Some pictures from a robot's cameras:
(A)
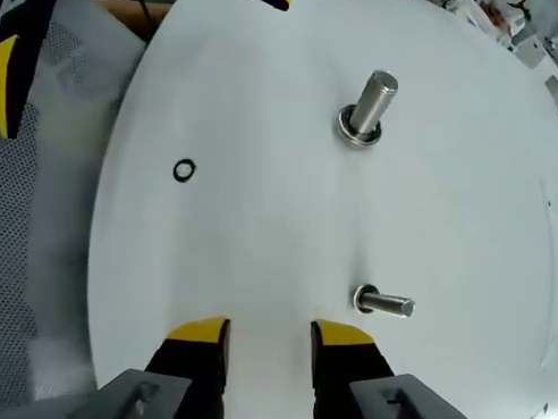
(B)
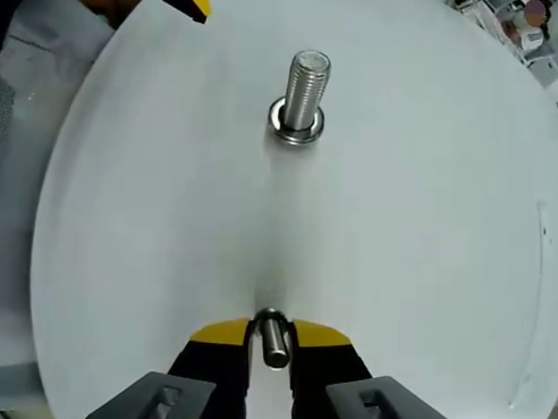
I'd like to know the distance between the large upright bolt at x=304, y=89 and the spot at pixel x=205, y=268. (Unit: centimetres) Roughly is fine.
11 centimeters

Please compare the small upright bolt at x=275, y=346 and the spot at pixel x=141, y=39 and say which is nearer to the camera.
the small upright bolt at x=275, y=346

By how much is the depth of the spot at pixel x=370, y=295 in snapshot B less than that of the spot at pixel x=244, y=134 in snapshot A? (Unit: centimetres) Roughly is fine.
4 centimeters

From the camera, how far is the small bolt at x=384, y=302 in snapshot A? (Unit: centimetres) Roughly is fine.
11 centimeters

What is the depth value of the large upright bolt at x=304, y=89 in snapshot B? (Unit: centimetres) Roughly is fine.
11 centimeters

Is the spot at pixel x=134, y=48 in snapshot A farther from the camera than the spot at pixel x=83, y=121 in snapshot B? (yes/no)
yes

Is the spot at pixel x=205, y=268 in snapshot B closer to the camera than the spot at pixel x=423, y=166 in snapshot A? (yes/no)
yes

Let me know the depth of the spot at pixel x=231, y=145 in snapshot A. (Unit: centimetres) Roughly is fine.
18 centimeters

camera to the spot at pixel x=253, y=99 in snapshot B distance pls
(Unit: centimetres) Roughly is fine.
16 centimeters

